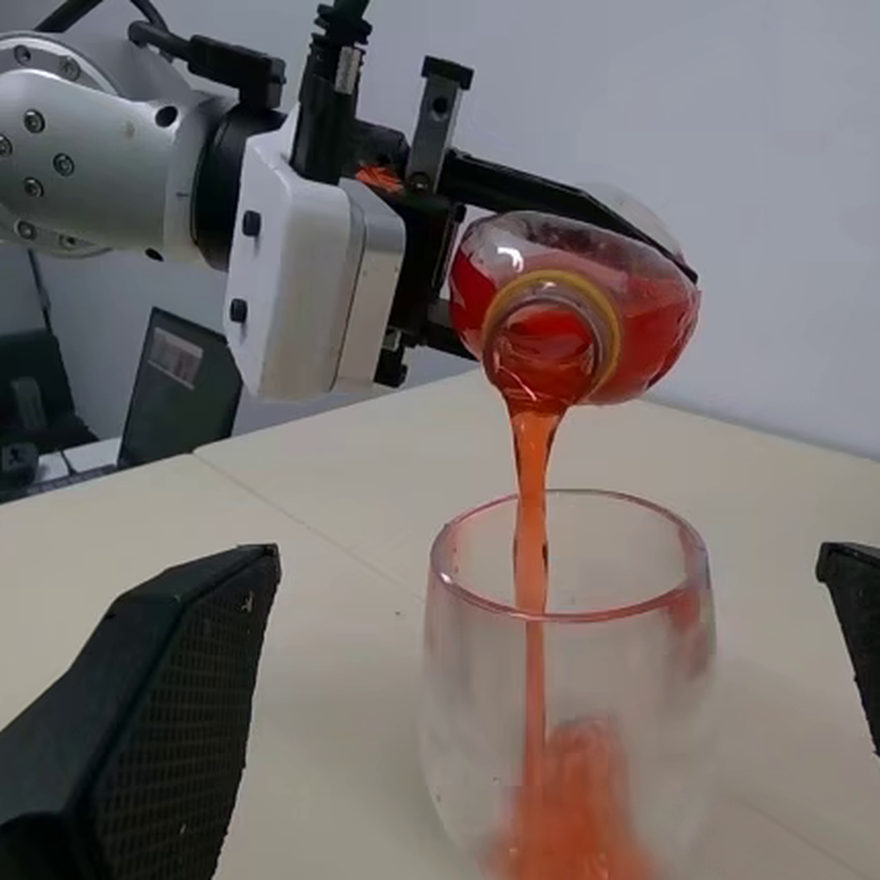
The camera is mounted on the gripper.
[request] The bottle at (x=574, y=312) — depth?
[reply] Depth: 17.1 cm.
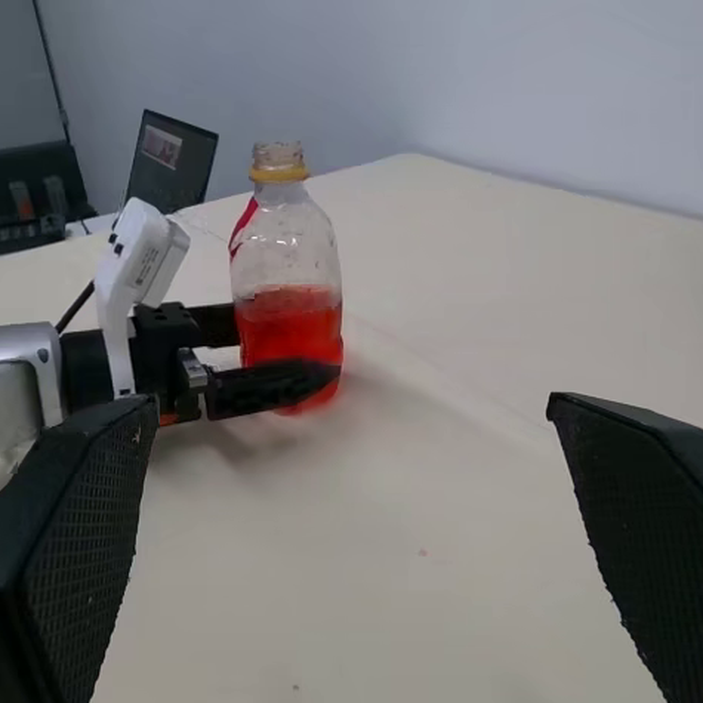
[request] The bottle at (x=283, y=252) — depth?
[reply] Depth: 29.5 cm.
